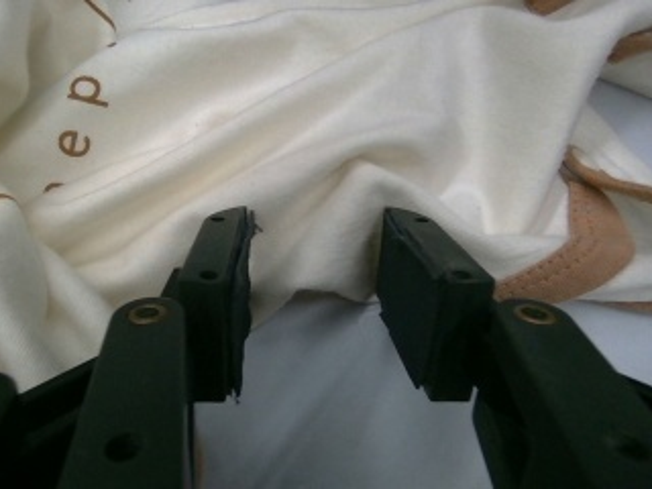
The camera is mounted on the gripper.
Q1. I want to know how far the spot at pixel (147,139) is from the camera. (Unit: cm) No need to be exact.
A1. 11 cm

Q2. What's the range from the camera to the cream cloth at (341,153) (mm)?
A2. 104 mm

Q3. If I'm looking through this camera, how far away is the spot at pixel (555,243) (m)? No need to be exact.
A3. 0.11 m

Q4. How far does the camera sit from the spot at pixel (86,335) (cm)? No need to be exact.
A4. 9 cm

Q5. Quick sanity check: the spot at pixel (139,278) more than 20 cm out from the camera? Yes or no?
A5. no

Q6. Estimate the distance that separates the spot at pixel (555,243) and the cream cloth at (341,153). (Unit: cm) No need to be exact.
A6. 5 cm

